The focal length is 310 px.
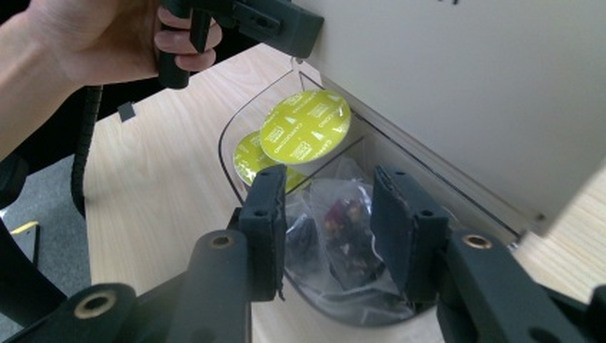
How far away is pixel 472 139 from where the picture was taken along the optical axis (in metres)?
0.108

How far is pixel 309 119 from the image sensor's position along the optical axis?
0.564 ft

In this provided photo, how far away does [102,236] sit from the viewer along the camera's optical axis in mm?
302

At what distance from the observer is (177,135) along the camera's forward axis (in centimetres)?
38.6

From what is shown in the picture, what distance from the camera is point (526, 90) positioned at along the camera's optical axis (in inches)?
3.40

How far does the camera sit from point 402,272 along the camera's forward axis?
80 millimetres

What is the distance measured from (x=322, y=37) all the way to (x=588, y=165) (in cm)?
12.6

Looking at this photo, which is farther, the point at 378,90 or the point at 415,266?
the point at 378,90

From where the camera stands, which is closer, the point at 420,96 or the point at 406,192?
the point at 406,192

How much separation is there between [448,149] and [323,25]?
89 millimetres

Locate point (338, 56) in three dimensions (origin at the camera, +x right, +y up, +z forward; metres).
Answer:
(0.018, 0.059, 0.159)

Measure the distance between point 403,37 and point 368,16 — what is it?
2.1 centimetres

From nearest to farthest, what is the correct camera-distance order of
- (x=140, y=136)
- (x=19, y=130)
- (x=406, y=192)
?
(x=406, y=192) → (x=19, y=130) → (x=140, y=136)

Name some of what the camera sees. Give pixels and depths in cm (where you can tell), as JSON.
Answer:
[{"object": "tea sachet", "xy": [343, 239], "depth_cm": 14.8}, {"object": "clear bin", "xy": [336, 300]}]

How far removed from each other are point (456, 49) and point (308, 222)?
0.321 feet

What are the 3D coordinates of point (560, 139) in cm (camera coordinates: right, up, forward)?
(7.0, 0.9, 8.4)

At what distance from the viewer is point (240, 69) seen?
1.516 ft

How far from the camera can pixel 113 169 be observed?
0.367 meters
